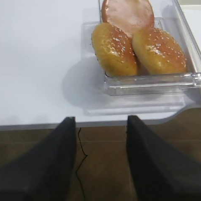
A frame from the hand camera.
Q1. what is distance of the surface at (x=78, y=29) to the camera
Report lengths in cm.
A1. 38.0cm

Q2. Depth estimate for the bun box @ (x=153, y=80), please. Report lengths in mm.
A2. 256mm

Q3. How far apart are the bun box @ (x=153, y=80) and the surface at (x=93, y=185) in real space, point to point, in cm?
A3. 88.7cm

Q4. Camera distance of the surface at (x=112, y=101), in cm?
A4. 30.0cm

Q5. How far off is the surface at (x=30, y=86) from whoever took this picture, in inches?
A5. 12.3in

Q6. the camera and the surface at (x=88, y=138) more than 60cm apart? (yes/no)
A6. Yes

